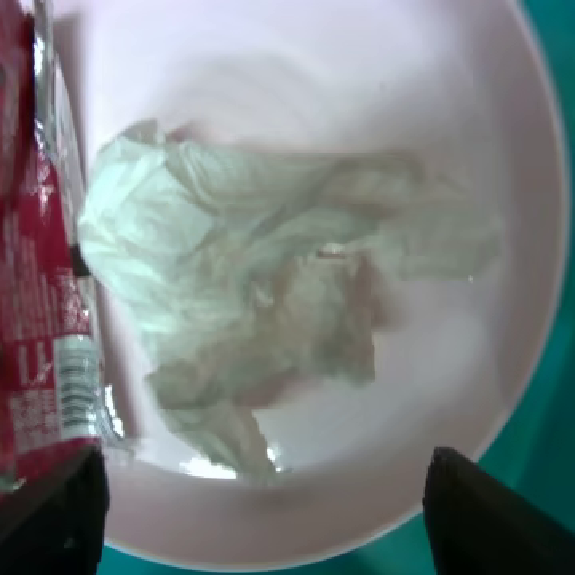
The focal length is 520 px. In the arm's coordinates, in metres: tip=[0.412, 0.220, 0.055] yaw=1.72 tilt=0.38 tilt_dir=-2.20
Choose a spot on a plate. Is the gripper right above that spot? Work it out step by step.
Plate: at (326, 74)
Going straight down, the gripper lands at: (315, 383)
Gap right in the image: about 0.002 m
Gap up in the image: about 0.081 m
Image right, in the arm's axes = (cos(yaw), sin(yaw)) = (cos(1.72), sin(1.72)) = (-0.149, 0.989)
Image up, in the arm's axes = (-sin(yaw), cos(yaw)) = (-0.989, -0.149)
Move = gap right * image right + gap up * image up = 0.002 * (-0.149, 0.989) + 0.081 * (-0.989, -0.149) = (-0.080, -0.010) m
New position = tip + move = (0.412, 0.220) + (-0.080, -0.010) = (0.332, 0.210) m
Distance to move = sqrt((-0.080)^2 + (-0.010)^2) = 0.081 m
Lined up (within 0.02 m)? 0.081 >= 0.02, so no
